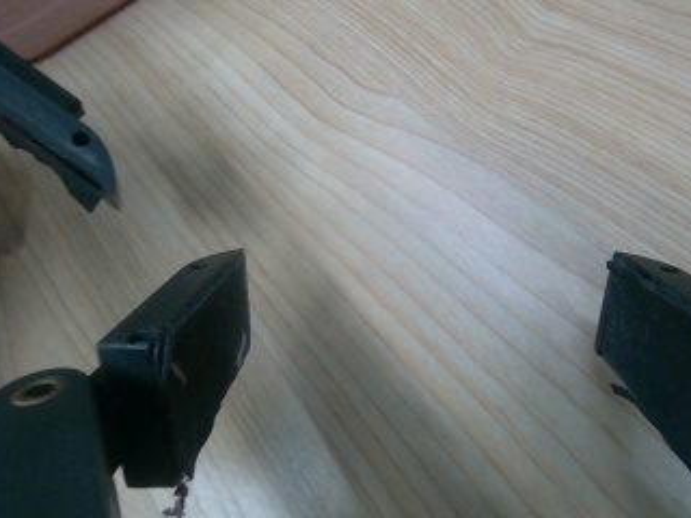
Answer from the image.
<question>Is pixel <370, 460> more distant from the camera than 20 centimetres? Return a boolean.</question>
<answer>False</answer>
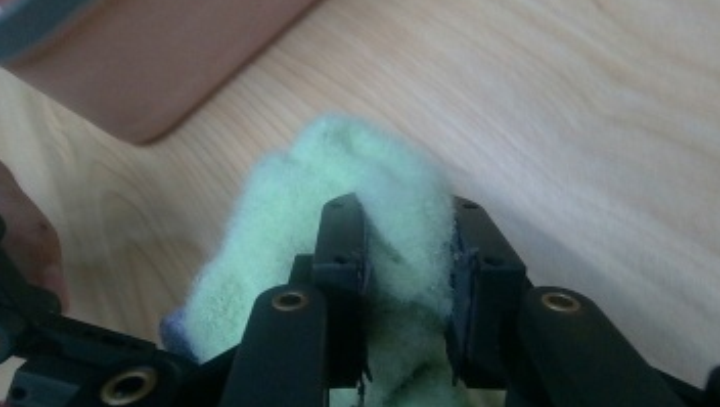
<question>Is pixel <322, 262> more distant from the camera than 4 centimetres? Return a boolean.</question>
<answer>True</answer>
